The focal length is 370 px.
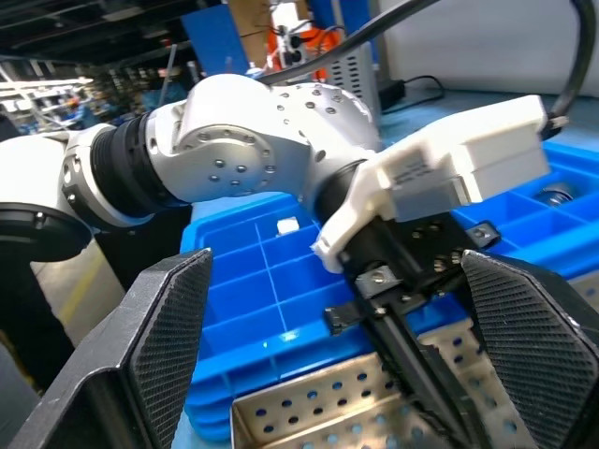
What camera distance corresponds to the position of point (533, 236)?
273mm

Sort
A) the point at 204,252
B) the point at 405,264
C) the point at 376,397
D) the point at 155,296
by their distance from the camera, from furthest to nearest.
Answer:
the point at 376,397, the point at 405,264, the point at 204,252, the point at 155,296

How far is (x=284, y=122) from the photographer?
0.191 metres

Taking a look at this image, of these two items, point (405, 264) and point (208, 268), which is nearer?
point (208, 268)

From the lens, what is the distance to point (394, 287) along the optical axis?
0.539 ft

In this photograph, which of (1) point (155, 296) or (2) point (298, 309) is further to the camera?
(2) point (298, 309)

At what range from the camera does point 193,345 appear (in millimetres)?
85

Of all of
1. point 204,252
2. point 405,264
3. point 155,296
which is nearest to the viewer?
point 155,296

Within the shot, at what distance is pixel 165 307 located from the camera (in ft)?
0.229

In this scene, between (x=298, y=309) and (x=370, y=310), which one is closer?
(x=370, y=310)

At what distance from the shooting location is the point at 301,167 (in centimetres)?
19.8

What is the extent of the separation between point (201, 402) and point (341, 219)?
0.121 metres

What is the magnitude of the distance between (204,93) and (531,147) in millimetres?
150

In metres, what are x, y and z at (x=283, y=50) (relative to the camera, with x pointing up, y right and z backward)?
(0.504, -0.037, -1.021)

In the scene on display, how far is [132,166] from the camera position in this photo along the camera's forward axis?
20.2 cm

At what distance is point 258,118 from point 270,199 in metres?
0.214

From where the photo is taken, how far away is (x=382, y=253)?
16.5cm

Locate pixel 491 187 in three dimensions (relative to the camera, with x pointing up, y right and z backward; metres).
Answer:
(0.012, 0.059, -0.109)

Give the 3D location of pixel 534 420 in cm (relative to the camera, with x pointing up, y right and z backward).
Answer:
(-3.9, 4.8, -7.3)

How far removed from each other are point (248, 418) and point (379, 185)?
0.462ft

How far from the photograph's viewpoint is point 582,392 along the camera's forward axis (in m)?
0.061

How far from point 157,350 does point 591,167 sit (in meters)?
0.364

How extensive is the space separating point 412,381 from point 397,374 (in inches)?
0.54
